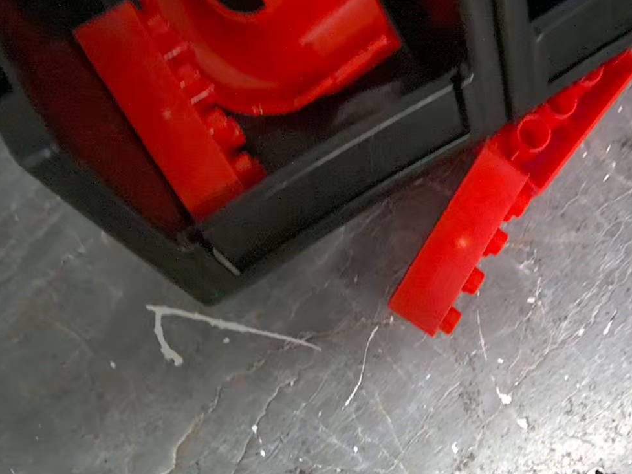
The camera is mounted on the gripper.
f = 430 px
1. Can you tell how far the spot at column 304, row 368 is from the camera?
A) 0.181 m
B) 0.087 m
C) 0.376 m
A) 0.181 m
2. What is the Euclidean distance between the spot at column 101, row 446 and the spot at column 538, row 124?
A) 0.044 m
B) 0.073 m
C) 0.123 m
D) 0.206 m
D) 0.206 m
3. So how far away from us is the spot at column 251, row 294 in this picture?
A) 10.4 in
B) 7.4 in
B) 7.4 in
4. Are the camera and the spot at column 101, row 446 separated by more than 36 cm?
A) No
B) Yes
A) No
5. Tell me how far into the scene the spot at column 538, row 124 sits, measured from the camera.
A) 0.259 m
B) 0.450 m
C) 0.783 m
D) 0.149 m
D) 0.149 m
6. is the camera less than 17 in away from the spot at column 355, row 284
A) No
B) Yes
B) Yes
